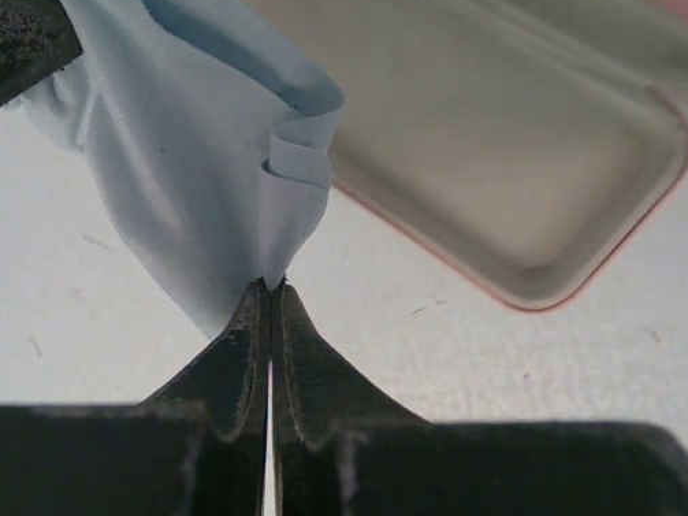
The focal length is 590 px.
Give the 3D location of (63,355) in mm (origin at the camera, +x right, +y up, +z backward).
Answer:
(-127, -44, -256)

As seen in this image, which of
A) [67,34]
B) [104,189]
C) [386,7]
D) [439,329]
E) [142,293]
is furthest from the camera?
[142,293]

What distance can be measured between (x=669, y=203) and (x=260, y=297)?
4.88 inches

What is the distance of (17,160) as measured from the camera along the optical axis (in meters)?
0.234

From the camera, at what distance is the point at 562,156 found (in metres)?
0.182

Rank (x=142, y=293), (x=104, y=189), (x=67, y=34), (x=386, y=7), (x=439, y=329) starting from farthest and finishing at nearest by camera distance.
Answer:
1. (x=142, y=293)
2. (x=439, y=329)
3. (x=386, y=7)
4. (x=104, y=189)
5. (x=67, y=34)

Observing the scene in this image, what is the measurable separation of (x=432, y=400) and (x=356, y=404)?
0.468ft

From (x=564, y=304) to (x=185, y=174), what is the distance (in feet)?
0.411

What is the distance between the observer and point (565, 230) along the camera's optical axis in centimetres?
18.8

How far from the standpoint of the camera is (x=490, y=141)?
0.609ft

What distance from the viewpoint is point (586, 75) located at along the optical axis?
0.573 feet

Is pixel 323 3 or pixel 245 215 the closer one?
pixel 245 215

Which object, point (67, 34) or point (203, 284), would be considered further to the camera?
point (203, 284)

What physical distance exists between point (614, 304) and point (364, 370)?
8.5cm

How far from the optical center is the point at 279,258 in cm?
14.0

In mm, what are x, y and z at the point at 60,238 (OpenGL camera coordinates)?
(-121, 8, -239)

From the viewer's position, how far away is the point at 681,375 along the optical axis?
0.191 metres

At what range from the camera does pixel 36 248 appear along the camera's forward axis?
244 millimetres

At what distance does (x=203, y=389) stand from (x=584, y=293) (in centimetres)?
14.4

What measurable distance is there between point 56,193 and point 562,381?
0.204 metres

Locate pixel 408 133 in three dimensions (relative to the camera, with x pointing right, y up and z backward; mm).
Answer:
(20, 40, -191)

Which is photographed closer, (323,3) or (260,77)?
(260,77)

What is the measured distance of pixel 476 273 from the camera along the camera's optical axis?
0.198 metres
